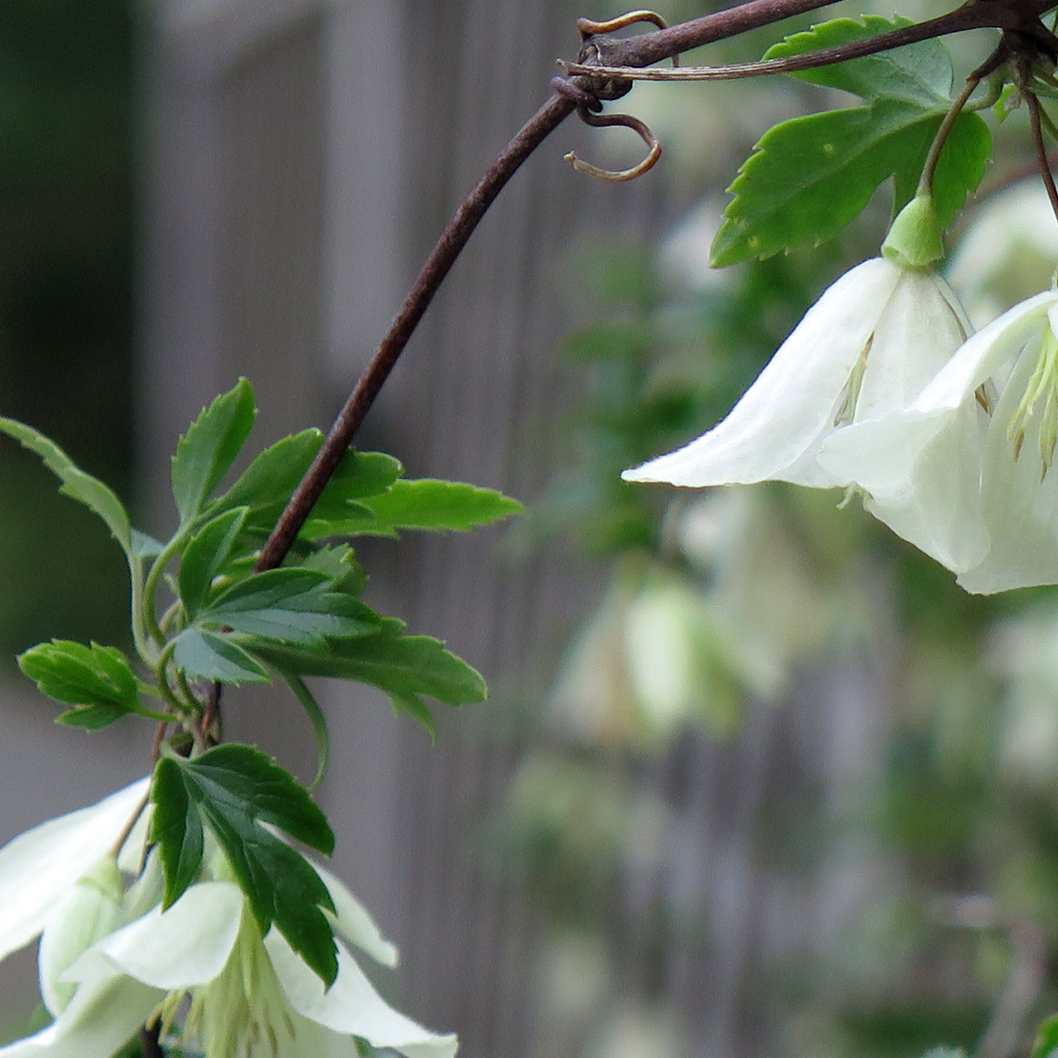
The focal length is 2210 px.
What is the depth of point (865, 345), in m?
0.246
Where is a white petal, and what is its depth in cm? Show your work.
Position in the image: (786, 393)
Edge pixels: (699, 487), (899, 269)
Apparent size = sqrt((899 - 699)^2 + (487 - 269)^2) = 296 px
Real size: about 3.3 cm
Distance from the camera = focal length * real size / apparent size = 2210 * 3.3 / 296 = 24.6 cm
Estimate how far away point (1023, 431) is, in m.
0.245
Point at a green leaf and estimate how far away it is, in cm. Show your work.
Position in the image: (852, 147)
Edge pixels: (710, 254), (952, 74)
Apparent size = sqrt((952 - 710)^2 + (254 - 74)^2) = 302 px
Real size: about 3.4 cm
Distance from the camera = focal length * real size / apparent size = 2210 * 3.4 / 302 = 24.9 cm
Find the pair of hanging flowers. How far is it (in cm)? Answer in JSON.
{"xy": [1003, 414], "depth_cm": 24.6}
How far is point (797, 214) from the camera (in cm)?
24.7
